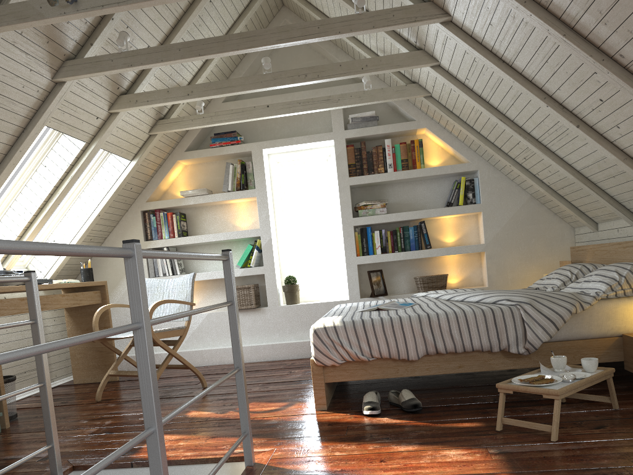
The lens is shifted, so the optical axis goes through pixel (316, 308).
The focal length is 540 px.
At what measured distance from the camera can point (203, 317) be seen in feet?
15.5

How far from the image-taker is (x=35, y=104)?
9.71ft

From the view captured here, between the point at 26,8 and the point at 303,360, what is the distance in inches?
117

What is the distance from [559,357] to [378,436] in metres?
0.87

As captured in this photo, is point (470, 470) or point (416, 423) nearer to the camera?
point (470, 470)

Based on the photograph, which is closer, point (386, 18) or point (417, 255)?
point (386, 18)

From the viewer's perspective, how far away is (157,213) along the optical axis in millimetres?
4729

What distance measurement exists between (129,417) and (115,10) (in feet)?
6.67

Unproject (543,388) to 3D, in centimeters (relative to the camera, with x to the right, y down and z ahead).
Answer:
(86, 30, 206)

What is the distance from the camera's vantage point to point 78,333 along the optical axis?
4.37 meters

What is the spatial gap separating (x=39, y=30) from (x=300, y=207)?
261 centimetres

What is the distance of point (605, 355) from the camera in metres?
2.61

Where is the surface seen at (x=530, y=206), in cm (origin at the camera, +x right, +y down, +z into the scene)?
(170, -80, 431)

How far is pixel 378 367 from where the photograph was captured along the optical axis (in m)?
2.75

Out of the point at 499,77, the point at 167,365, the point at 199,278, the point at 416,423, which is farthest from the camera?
the point at 199,278

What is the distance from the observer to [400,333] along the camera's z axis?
2.66 m

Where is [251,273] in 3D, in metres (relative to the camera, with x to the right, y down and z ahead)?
(-0.55, -0.30, 4.64)

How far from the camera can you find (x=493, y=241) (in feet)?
14.3

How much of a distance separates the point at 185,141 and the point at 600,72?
11.1ft

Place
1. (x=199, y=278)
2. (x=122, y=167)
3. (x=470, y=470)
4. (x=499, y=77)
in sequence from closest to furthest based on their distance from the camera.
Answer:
(x=470, y=470) → (x=499, y=77) → (x=122, y=167) → (x=199, y=278)

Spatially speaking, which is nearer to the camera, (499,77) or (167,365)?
(499,77)

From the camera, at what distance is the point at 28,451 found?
2.57m

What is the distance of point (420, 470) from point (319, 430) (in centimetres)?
68
